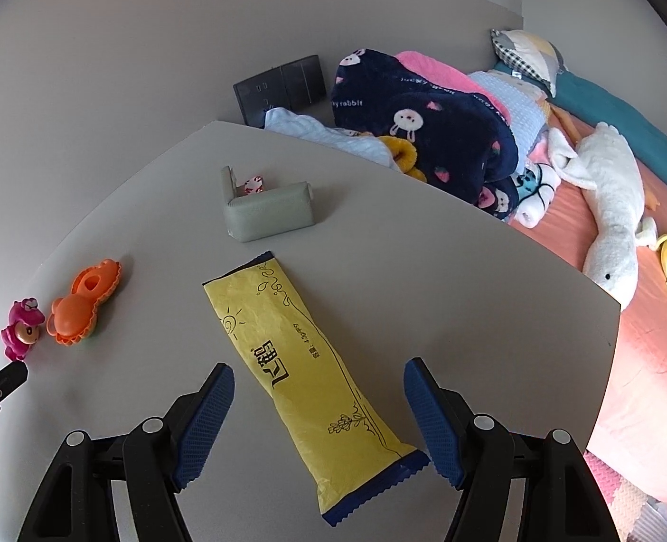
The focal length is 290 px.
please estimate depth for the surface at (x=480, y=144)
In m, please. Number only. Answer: 0.310
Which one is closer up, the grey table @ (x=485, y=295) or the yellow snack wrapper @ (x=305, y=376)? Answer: yellow snack wrapper
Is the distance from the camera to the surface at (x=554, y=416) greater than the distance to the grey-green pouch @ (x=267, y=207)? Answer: no
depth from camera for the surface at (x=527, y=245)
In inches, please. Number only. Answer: 6.5
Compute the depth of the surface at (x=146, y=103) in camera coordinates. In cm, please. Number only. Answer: 26.1
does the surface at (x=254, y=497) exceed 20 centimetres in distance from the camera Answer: no
